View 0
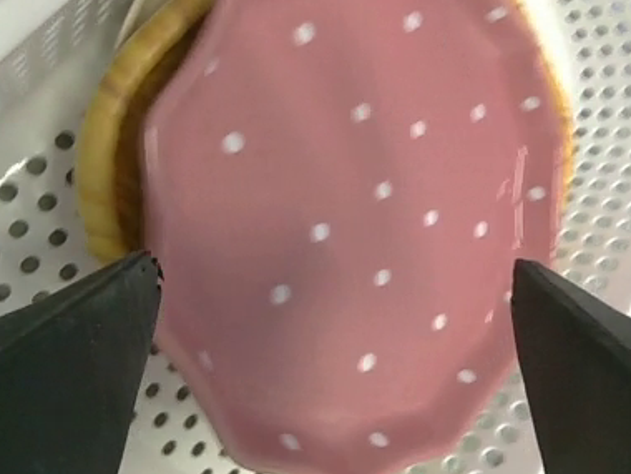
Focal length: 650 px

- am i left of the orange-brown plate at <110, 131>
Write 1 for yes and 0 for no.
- 0
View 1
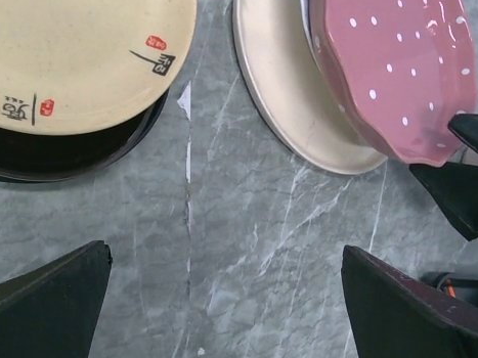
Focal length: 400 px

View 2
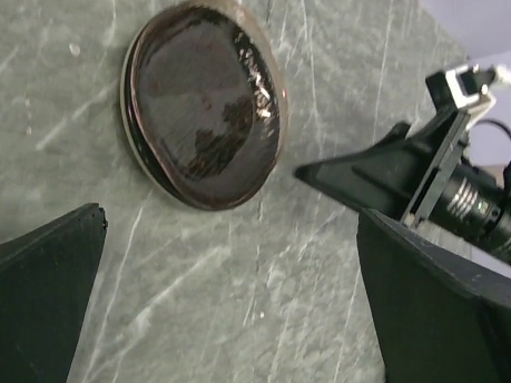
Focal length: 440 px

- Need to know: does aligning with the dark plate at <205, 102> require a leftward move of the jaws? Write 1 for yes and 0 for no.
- 1
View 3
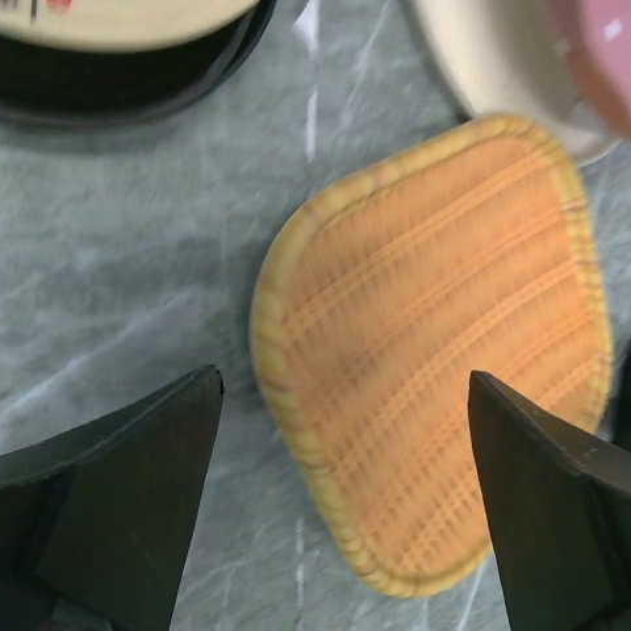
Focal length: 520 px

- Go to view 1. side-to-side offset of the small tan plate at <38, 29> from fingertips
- left: 9.2 cm
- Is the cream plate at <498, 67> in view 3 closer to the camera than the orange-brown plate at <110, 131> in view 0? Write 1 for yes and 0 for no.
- 0
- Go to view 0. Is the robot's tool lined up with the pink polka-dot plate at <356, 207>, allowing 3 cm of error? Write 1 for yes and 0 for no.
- 0
